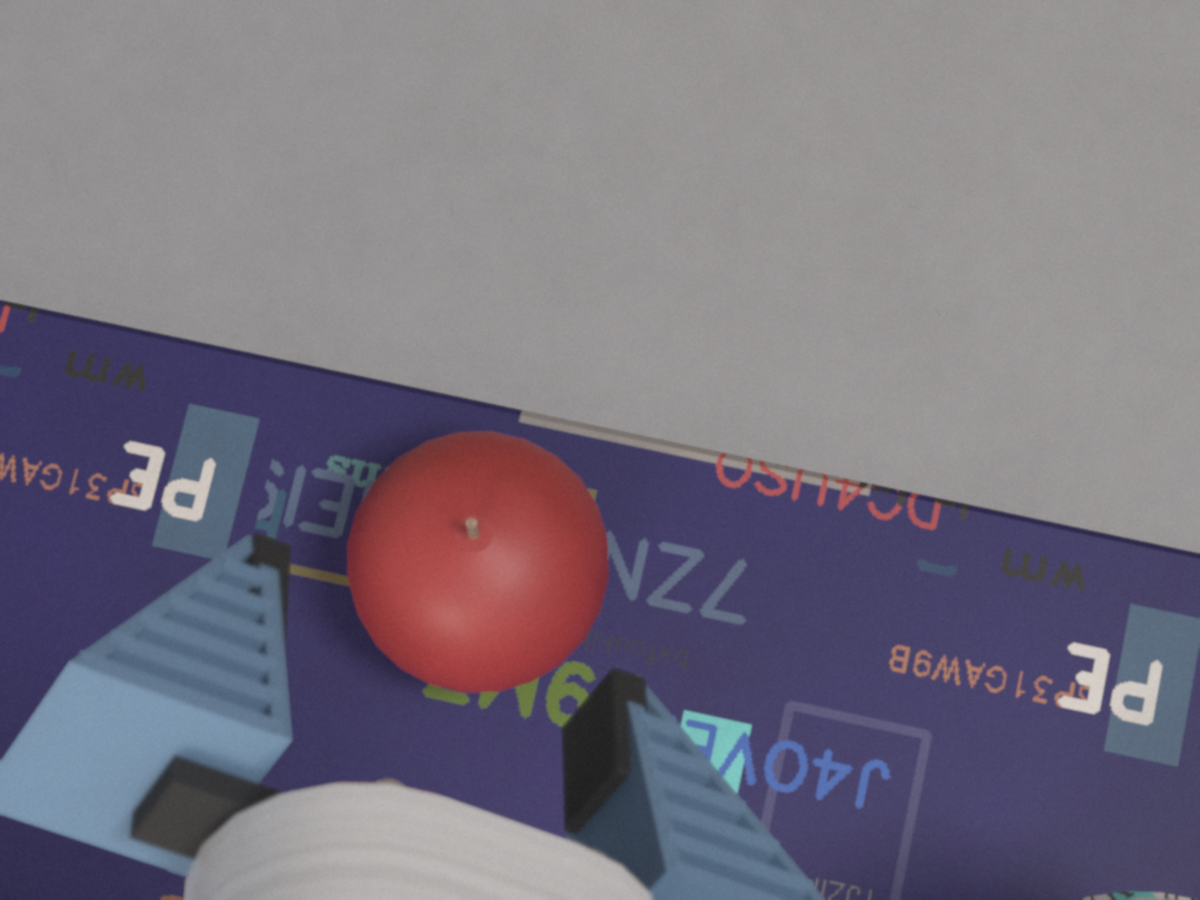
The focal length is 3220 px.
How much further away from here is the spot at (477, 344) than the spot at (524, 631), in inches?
40.9 inches
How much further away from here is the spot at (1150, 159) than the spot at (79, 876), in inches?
40.6 inches
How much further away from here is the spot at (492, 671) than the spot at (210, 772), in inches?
10.8 inches
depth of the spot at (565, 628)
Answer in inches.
29.3 inches
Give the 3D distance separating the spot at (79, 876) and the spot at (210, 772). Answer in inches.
12.4 inches
